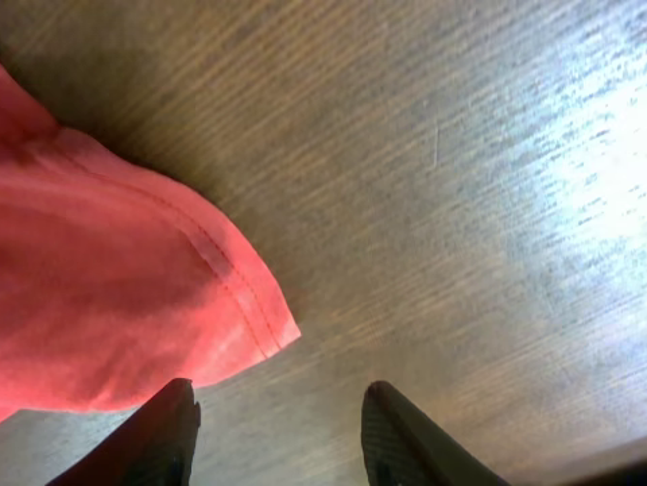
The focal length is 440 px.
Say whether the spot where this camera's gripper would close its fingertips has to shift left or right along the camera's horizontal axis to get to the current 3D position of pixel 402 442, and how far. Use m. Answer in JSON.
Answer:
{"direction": "right", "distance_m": 0.023}

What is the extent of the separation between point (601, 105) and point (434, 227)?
2.19 inches

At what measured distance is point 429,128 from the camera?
0.426 ft

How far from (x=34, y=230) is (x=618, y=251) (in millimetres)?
191

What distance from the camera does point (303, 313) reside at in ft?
0.527

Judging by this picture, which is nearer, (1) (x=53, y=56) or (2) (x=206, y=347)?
(1) (x=53, y=56)

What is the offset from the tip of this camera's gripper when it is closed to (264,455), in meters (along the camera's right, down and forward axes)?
(-0.017, 0.064, 0.106)

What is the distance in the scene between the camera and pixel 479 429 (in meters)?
0.194

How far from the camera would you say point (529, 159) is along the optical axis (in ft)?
0.446

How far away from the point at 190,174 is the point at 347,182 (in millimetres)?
49

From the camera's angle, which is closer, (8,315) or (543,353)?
(8,315)

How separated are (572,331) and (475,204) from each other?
67 mm

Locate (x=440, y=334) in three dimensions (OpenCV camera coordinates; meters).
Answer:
(0.043, 0.034, 0.167)

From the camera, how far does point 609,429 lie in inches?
7.76

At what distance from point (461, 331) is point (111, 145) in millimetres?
137

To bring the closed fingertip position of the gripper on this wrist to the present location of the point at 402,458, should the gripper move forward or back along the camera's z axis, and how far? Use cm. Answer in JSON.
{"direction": "back", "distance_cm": 2.2}

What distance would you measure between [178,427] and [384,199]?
0.089 metres

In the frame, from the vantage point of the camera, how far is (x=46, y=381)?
15.8 centimetres

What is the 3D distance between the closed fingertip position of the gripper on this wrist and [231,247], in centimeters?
6.2

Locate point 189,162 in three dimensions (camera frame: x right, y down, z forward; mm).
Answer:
(-41, -25, 131)

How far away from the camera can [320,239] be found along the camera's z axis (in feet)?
0.479

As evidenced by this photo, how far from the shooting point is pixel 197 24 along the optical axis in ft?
0.370

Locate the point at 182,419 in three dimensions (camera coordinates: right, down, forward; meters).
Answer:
(-0.028, 0.036, 0.086)

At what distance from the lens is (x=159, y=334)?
5.99 inches

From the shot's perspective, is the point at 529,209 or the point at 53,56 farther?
the point at 529,209

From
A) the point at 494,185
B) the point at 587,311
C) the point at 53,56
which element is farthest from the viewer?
the point at 587,311

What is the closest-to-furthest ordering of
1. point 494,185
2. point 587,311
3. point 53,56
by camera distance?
point 53,56, point 494,185, point 587,311
